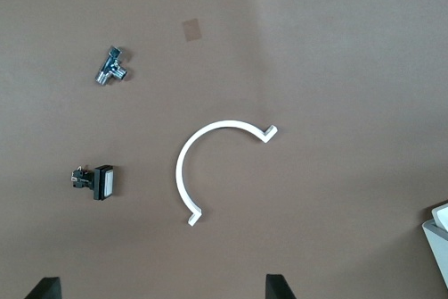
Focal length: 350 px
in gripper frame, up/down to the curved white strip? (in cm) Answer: Estimate: 5.6 cm up.
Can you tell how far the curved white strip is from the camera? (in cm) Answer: It's 51.7 cm away.
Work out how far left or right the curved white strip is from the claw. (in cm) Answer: 12.9 cm to the right to line up with the curved white strip.
